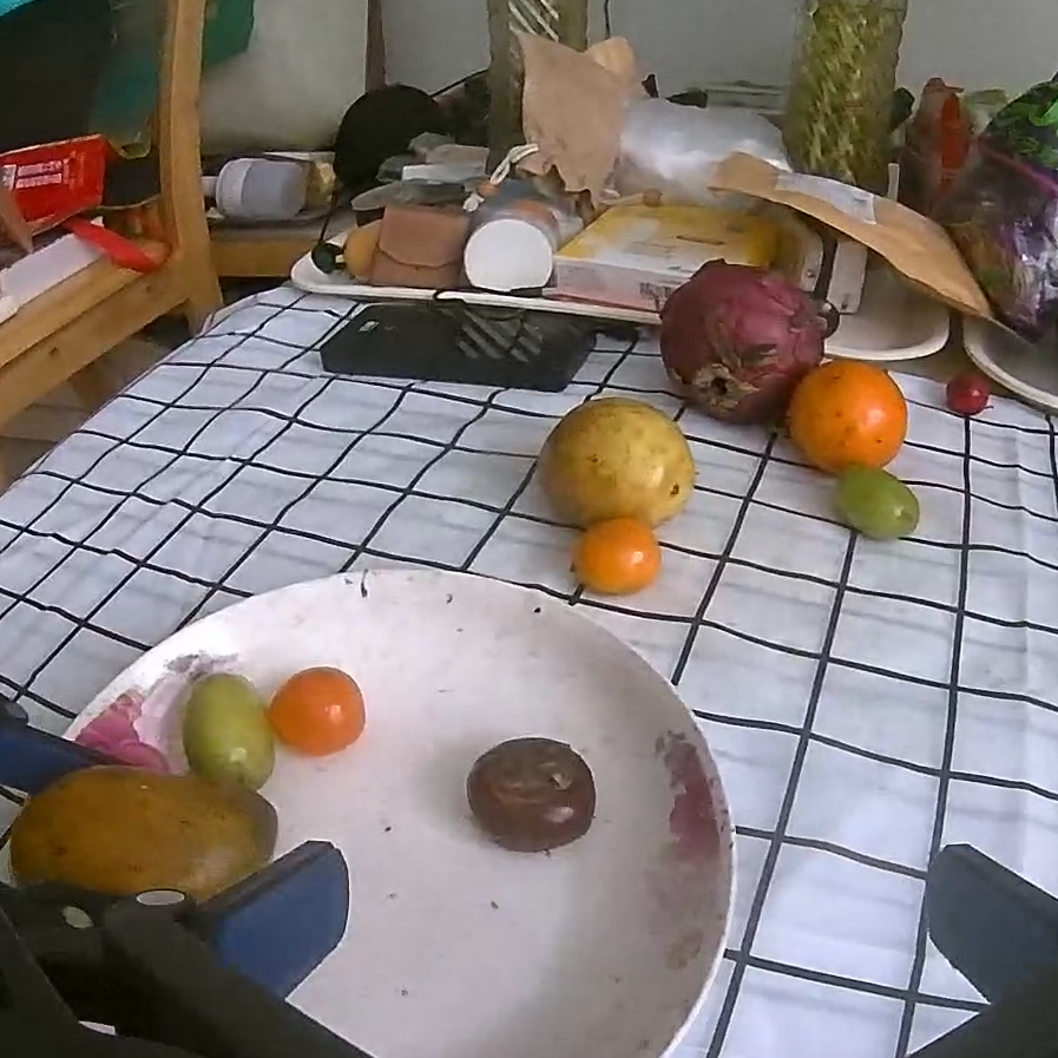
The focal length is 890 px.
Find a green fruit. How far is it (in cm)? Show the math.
Pixel: (876, 505)
Opposite edges: (836, 503), (918, 503)
Span in the image = 918 - 836 = 82 px
Actual span ~ 3.4 cm
Distance from the camera = focal length * actual span / span in the image = 890 * 3.4 / 82 = 36.9 cm
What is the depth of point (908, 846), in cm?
24.9
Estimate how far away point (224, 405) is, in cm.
43.5
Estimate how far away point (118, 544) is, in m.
0.348
